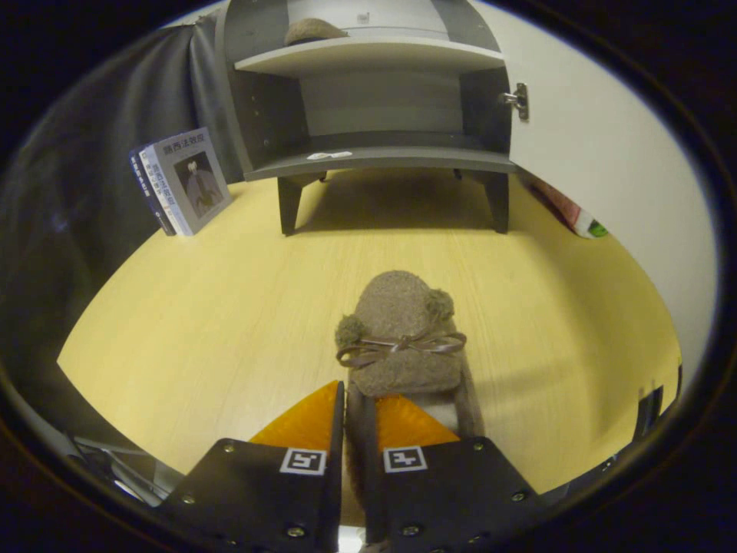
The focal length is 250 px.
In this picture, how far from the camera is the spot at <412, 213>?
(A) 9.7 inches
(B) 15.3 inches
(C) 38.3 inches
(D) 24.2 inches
(B) 15.3 inches
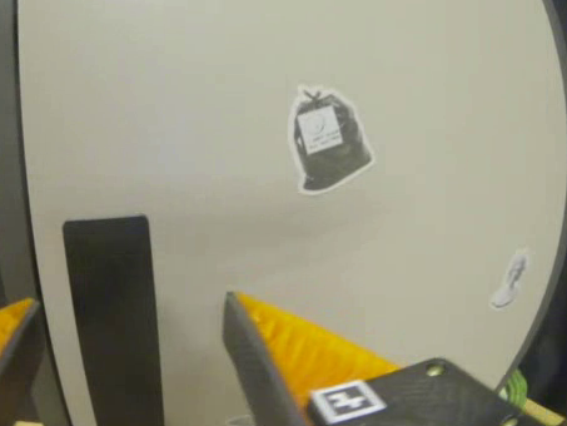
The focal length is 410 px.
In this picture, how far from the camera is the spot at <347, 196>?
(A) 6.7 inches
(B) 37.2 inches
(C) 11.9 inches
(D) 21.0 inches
(A) 6.7 inches
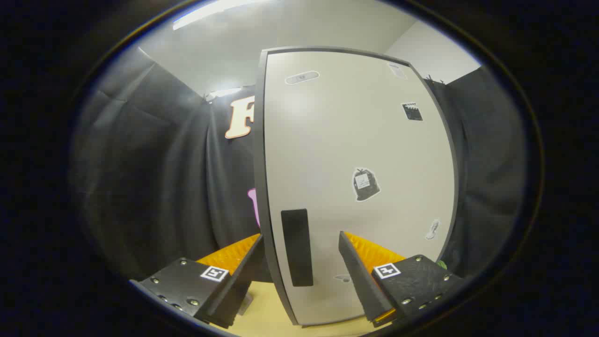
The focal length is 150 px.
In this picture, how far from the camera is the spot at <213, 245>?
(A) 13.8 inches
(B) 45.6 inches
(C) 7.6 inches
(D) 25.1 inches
(D) 25.1 inches
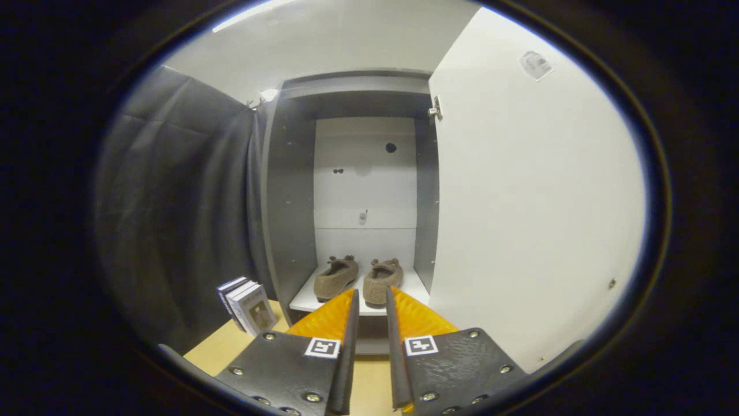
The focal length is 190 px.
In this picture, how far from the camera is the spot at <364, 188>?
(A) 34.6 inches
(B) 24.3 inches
(B) 24.3 inches
